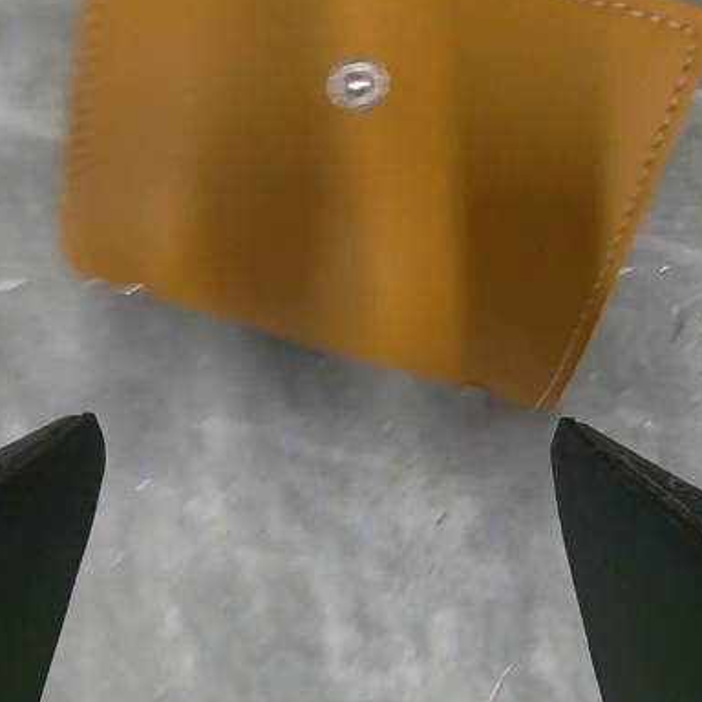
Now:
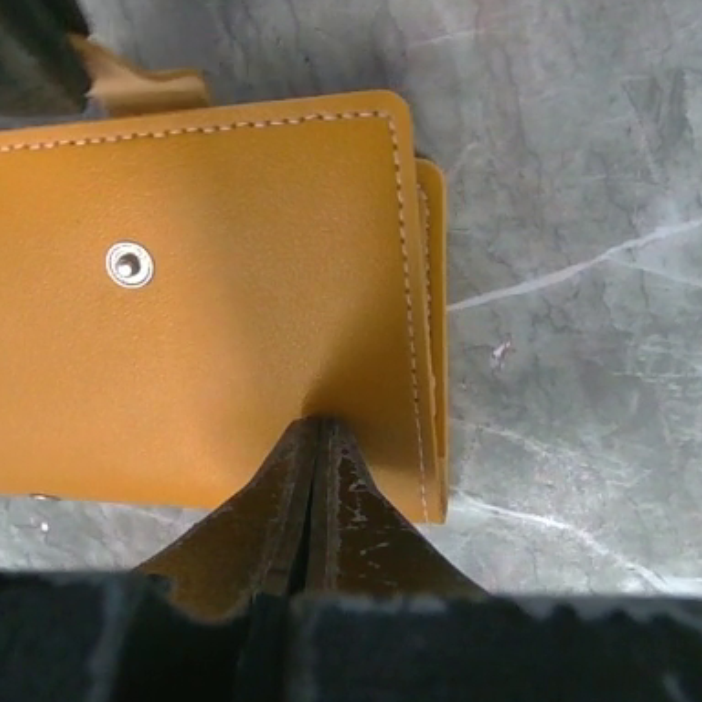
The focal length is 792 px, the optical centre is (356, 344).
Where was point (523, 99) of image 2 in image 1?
out of view
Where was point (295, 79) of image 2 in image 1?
out of view
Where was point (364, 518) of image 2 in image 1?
on the gripper
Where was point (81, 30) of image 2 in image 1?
out of view
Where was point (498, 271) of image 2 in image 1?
out of view
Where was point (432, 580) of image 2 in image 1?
on the gripper
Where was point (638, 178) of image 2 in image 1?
out of view
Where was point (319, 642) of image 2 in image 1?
on the gripper
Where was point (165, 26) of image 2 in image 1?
out of view
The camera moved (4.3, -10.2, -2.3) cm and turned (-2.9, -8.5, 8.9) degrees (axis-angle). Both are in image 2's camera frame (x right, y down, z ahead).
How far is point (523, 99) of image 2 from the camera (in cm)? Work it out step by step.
Same point in image 1: out of view, so can't triangulate
Depth ≈ 13.4 cm
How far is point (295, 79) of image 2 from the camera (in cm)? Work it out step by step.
Same point in image 1: out of view, so can't triangulate
Depth ≈ 14.2 cm
